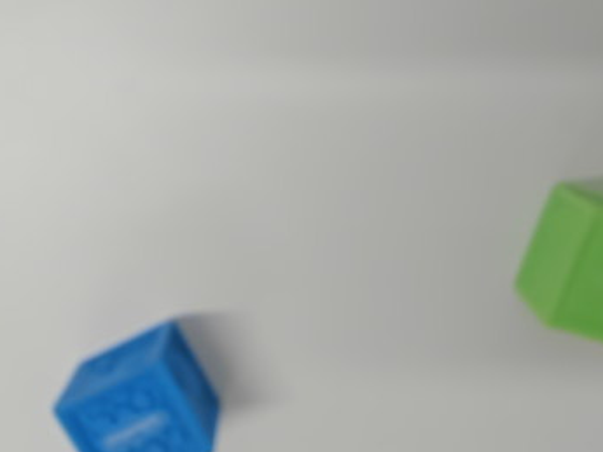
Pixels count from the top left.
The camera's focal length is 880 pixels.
What's the depth of the blue cube at (140, 407) in this frame? In millimetres, please. Reply in plain English.
Relative to the camera, the blue cube at (140, 407) sits at a depth of 391 mm.
Where along the depth axis is the surface at (247, 72), counting from the camera? In millimetres, please. Reply in plain English.
The scene depth at the surface at (247, 72) is 408 mm.
Camera-to-surface at (91, 449) range? In millimetres, please. Reply in plain English.
The distance from the camera to the surface at (91, 449) is 393 mm.
The surface at (381, 402) is how far from the camera? In millimetres, please. Reply in plain English.
The depth of the surface at (381, 402) is 446 mm.
If I'm looking through this camera, how far away is the surface at (406, 381)? In millimetres, please. Reply in plain English.
The camera sees the surface at (406, 381) at a depth of 443 mm.
Next, the distance between the surface at (247, 72) and the blue cube at (140, 407). In millimetres, please. Reply in plain English.
The surface at (247, 72) and the blue cube at (140, 407) sit about 159 mm from each other.
Estimate how far from the lens the surface at (44, 283) is. In millimetres, please. Reply in plain English.
Measured from the camera, the surface at (44, 283) is 431 mm away.
